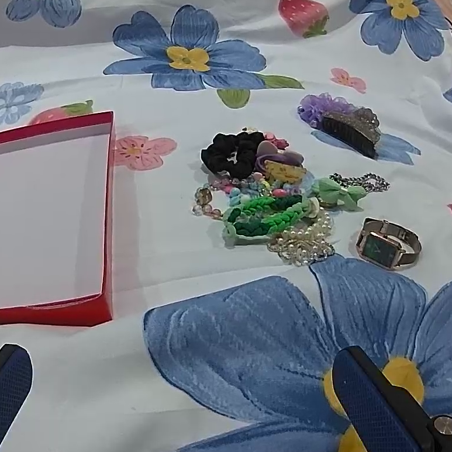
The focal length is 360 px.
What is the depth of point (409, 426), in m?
0.065
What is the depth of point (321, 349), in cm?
19.6
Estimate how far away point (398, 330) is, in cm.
20.2
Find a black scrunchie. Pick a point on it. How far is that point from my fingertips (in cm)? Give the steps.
Where the fingertips would meet: pixel (181, 339), depth ~ 13.1 cm
Black scrunchie: pixel (233, 155), depth ~ 35.9 cm
Forward = object depth - fingertip depth = 35.9 - 13.1 = 22.8 cm
Right of the fingertips ~ 5.2 cm
Down from the fingertips ~ -12.7 cm
Distance = sqrt(forward**2 + right**2 + down**2) = sqrt(22.8**2 + 5.2**2 + (-12.7)**2) = 26.6 cm
